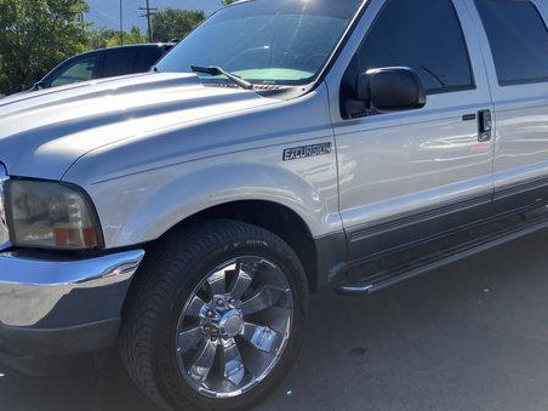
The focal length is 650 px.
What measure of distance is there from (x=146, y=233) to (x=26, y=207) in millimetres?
453

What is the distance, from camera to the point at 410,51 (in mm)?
3638

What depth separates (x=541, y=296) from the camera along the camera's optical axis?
4.34 meters

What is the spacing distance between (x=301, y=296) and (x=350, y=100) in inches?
38.9

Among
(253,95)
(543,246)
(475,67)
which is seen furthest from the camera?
(543,246)

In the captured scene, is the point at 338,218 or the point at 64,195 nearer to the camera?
the point at 64,195

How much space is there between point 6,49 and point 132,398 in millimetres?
45012

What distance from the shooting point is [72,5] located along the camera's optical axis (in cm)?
4500

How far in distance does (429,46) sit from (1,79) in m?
45.4

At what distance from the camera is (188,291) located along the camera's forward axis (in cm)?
268

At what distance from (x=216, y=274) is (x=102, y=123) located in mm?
801

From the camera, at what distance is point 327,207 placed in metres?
3.19

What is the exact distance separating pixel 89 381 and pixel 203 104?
154cm

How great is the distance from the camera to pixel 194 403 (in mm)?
2808

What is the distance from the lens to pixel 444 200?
3798mm

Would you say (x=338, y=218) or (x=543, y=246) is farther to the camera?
(x=543, y=246)

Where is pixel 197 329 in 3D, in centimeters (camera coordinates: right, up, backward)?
(-33, -54, -285)

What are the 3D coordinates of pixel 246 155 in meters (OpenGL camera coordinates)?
(-0.12, 0.22, -2.83)

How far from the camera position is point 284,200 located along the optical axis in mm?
2982

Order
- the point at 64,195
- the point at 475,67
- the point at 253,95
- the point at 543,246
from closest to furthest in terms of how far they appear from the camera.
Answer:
the point at 64,195
the point at 253,95
the point at 475,67
the point at 543,246

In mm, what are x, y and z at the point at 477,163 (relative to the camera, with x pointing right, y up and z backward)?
(1239, 259, -3946)

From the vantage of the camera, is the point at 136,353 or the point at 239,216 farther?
the point at 239,216

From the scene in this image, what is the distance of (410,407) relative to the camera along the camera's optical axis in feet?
9.85
